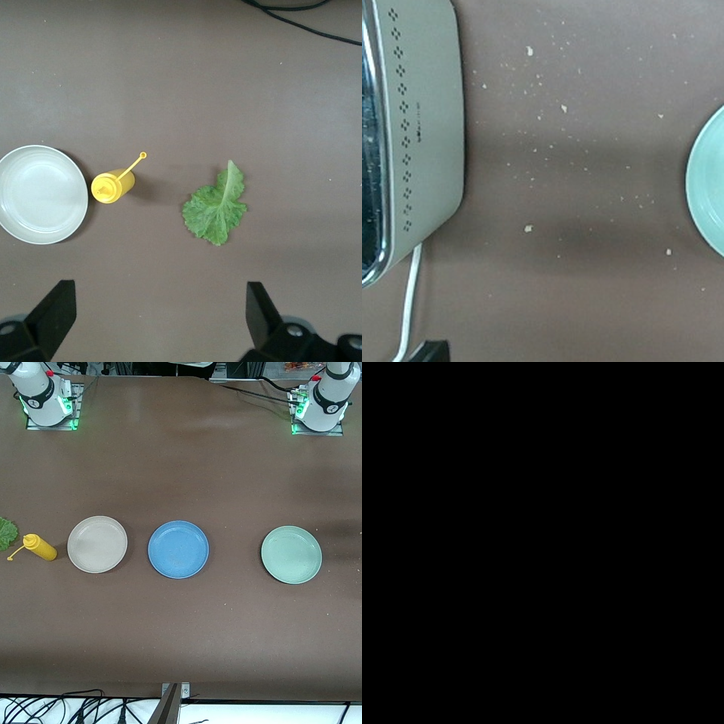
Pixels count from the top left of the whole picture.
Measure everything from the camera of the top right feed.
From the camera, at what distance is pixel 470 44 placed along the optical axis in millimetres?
524

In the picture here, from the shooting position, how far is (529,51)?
51.5 cm

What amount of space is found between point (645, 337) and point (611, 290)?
69 mm

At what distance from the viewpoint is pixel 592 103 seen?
516mm

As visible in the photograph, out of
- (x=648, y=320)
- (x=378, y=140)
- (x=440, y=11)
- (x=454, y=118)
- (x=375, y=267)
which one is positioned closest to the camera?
(x=378, y=140)

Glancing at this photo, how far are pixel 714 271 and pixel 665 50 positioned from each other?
24.2cm

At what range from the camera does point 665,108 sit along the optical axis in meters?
0.50

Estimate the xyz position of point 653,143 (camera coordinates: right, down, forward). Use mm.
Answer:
(113, -39, 515)

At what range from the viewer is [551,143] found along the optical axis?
1.752ft

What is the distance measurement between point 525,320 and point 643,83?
29.2cm

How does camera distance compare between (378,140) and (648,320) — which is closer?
(378,140)

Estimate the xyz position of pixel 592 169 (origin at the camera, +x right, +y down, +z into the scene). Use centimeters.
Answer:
(5.2, -1.2, 53.3)

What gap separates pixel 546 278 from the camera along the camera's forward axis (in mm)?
573

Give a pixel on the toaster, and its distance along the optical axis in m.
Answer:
[413, 132], 0.416 m

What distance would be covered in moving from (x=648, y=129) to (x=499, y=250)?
206mm

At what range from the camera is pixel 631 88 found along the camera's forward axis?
1.659 feet

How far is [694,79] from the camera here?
492mm

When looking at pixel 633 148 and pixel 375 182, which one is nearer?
pixel 375 182
